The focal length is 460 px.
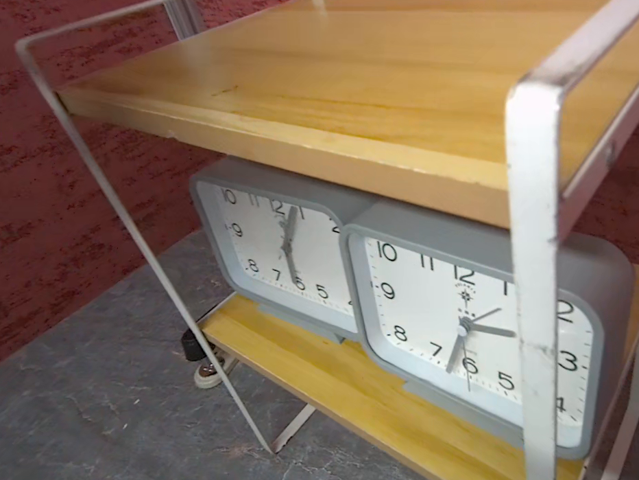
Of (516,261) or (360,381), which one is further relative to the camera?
(360,381)

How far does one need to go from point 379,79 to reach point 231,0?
0.64 metres

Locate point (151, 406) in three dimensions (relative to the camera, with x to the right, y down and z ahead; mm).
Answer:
(-174, 172, 576)

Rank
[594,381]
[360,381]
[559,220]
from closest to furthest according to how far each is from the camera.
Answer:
1. [559,220]
2. [594,381]
3. [360,381]

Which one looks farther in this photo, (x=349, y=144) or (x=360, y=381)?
(x=360, y=381)

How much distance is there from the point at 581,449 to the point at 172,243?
2.648 ft

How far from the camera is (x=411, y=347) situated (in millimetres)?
278

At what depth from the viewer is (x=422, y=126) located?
0.472 feet

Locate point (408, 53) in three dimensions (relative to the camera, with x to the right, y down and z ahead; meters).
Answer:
(0.041, -0.079, 0.209)

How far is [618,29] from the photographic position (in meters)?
0.10

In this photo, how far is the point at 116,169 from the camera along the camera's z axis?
0.83m

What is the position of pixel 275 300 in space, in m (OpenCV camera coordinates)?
(-0.028, 0.042, 0.366)

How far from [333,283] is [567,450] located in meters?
0.17

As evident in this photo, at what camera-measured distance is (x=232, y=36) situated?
31.9 centimetres

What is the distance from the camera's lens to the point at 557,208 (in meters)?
0.10

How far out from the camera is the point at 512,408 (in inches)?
9.15

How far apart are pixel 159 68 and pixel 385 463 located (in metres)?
0.34

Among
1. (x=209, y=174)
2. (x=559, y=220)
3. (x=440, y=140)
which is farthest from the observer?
(x=209, y=174)

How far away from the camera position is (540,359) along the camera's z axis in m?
0.12

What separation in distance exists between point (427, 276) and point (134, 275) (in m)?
0.65

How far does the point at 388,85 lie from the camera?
0.18 m

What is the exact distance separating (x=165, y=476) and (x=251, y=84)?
0.40m
